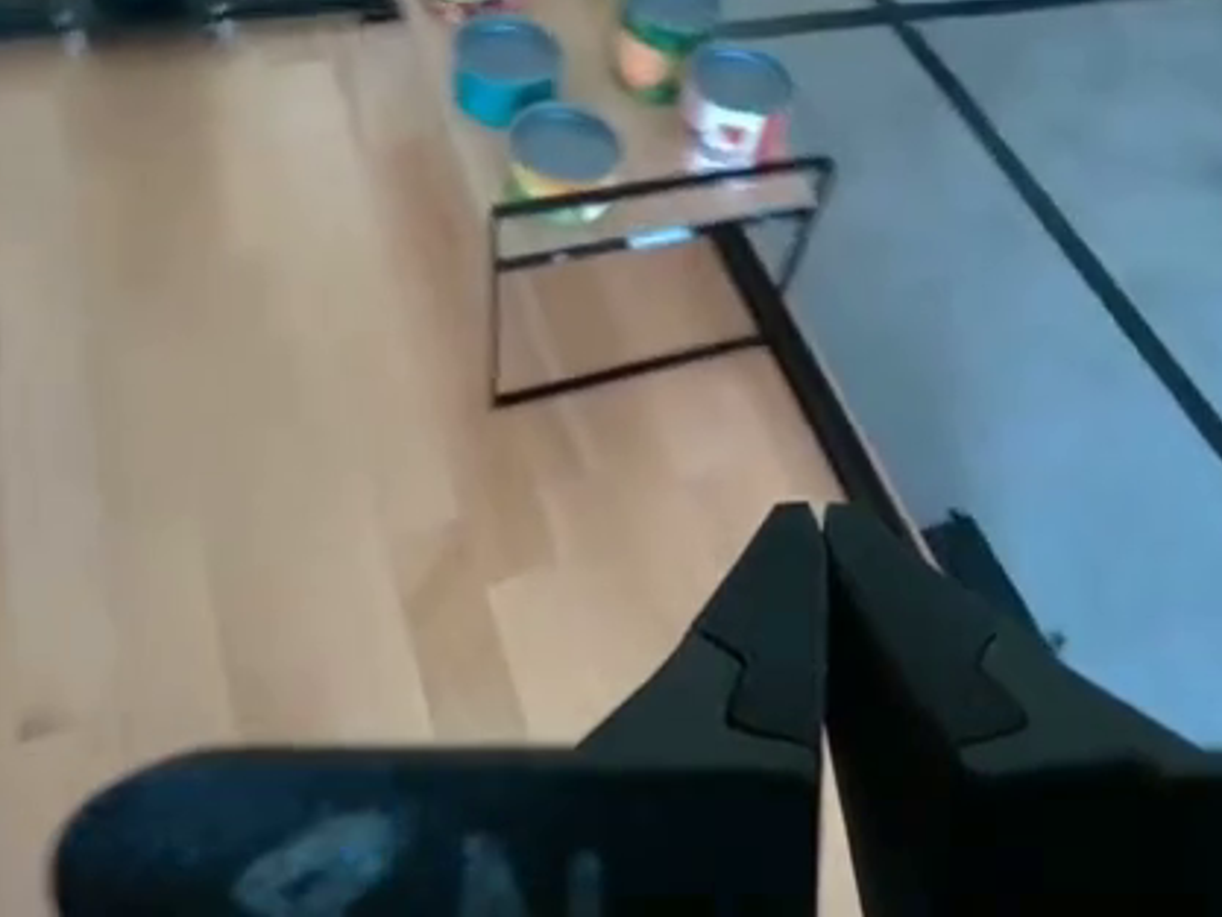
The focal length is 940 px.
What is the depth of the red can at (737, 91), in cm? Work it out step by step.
Real size ≈ 7.1 cm
Endpoints: (737, 48), (737, 168)
Size in the image = 168 - 48 = 120 px
Depth = focal length * real size / size in the image = 940 * 7.1 / 120 = 55.6 cm
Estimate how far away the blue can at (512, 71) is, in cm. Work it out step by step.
Real size ≈ 5.8 cm
Endpoints: (455, 71), (558, 71)
Size in the image = 558 - 455 = 103 px
Depth = focal length * real size / size in the image = 940 * 5.8 / 103 = 52.9 cm
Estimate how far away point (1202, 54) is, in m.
2.696
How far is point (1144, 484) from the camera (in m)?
1.789
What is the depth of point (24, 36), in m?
0.715
